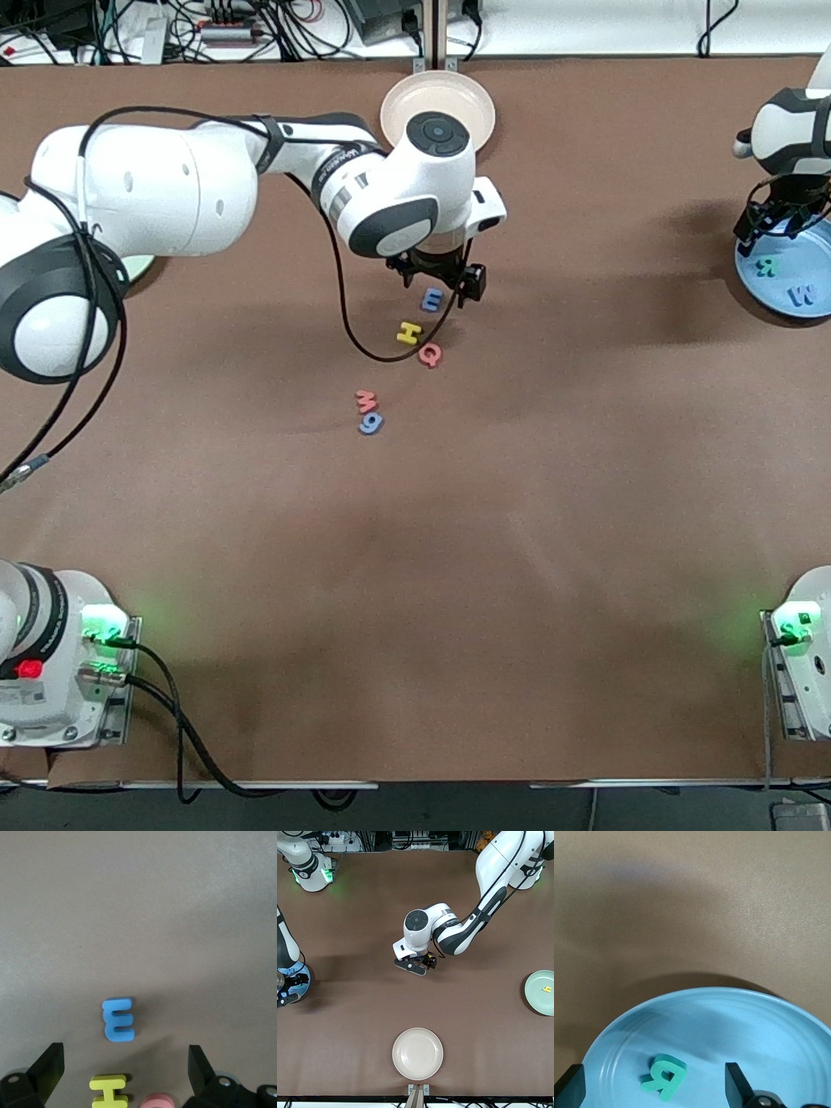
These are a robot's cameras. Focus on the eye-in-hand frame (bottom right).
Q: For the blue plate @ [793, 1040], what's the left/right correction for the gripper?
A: Right: 95 mm
